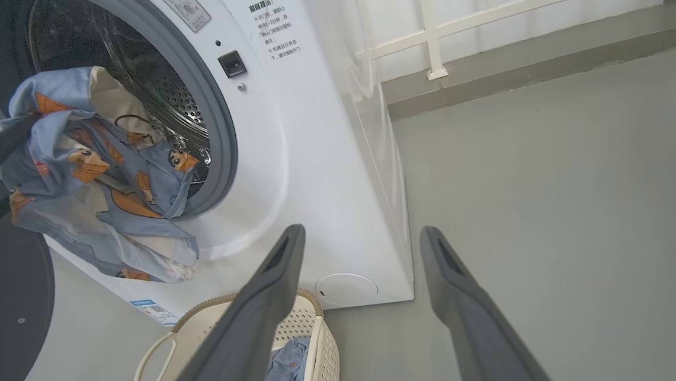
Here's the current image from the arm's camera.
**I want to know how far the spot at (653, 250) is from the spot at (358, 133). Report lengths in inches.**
My estimate is 20 in.

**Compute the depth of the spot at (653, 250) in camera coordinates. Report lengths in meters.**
That's 0.41 m.

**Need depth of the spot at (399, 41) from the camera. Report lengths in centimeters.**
Roughly 94 cm from the viewpoint.

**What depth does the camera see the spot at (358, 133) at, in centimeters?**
I'd say 31 cm.

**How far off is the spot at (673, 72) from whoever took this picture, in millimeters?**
685 mm or so.

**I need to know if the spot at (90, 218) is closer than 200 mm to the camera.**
nope

